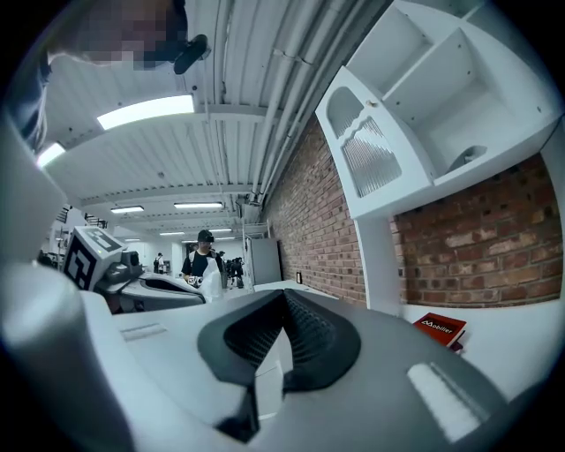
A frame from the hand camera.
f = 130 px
What's the camera's distance to the point at (245,149)? A rough figure will do. Answer in a sentence. -> In camera coordinates, the point at (245,149) has a depth of 1.9 m.
What's the extra depth of the point at (260,173) beyond the point at (234,102)? A rough figure will do. Answer in a sentence. -> The point at (260,173) is more remote from the camera than the point at (234,102) by 1.1 m.
camera distance: the point at (227,108) less than the point at (167,177)? -> yes
I want to know how far the point at (295,246) is from the camera. A rough figure will do. Answer in a sentence. -> Measured from the camera, the point at (295,246) is 1.7 m away.
Estimate the true distance between the point at (295,246) and the point at (245,149). A rough figure will do. Answer in a sentence. -> The Euclidean distance from the point at (295,246) to the point at (245,149) measures 1.7 m.
Is the point at (267,272) nearer than 5 m to the camera or not? -> yes
dist the point at (227,108) to the point at (267,272)? A rough figure will do. Answer in a sentence. -> The real-world distance between the point at (227,108) and the point at (267,272) is approximately 2.3 m.
